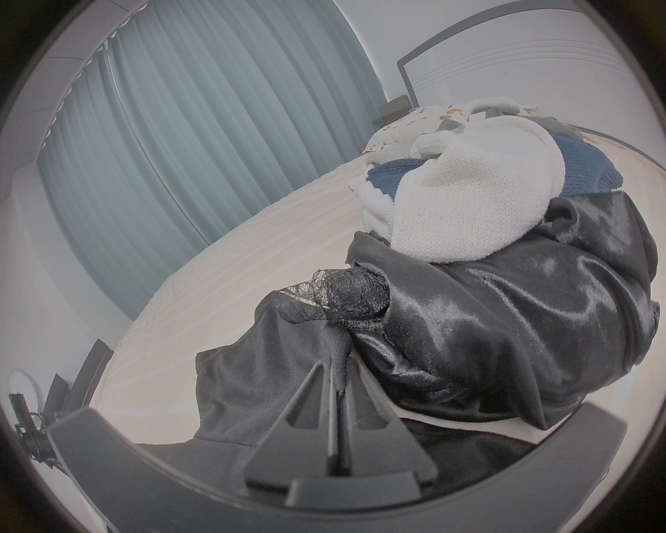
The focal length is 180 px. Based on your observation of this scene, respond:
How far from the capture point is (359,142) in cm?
118.7

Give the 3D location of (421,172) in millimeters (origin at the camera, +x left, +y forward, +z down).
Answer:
(-61, 107, -64)

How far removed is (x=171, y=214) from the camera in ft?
3.494

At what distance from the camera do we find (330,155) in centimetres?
117.2

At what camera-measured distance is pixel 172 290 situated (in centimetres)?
59.6

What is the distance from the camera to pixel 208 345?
200 mm

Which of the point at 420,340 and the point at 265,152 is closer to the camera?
the point at 420,340

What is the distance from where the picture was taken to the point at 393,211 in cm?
11.2

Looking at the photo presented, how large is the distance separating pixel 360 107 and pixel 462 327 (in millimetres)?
1566

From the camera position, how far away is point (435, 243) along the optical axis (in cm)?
9.0

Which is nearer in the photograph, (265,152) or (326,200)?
(326,200)

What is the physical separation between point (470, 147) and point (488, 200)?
0.035 m

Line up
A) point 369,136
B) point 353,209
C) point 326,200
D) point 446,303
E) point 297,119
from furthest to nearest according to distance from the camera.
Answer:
point 369,136
point 297,119
point 326,200
point 353,209
point 446,303

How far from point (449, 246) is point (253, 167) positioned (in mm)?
1353

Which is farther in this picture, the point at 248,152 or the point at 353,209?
the point at 248,152

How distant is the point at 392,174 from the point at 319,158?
123.0 cm

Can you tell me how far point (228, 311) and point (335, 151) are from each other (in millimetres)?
1297

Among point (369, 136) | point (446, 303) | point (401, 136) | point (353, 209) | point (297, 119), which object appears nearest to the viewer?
point (446, 303)

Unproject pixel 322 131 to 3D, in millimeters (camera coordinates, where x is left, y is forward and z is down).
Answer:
(77, 1077, -937)

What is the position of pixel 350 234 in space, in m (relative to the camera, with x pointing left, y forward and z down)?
(-0.025, 0.252, -0.044)

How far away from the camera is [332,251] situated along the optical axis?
240 mm

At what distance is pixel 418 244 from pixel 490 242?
0.040 meters

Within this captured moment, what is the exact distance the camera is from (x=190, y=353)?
204 millimetres
